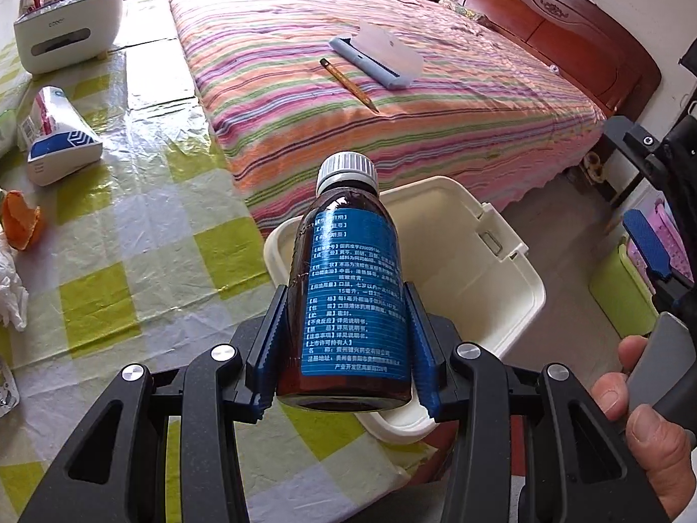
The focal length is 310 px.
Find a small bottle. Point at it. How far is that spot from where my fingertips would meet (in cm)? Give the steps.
Where the fingertips would meet: at (342, 300), depth ≈ 13.1 cm
Small bottle: at (346, 360), depth ≈ 7.6 cm
Forward = object depth - fingertip depth = 7.6 - 13.1 = -5.5 cm
Right of the fingertips ≈ 0.1 cm
Down from the fingertips ≈ 0.2 cm
Distance = √(forward² + right² + down²) = √((-5.5)² + 0.1² + 0.2²) = 5.5 cm
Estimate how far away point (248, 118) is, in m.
0.322
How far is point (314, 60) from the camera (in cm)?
42.5
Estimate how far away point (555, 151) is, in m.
0.871
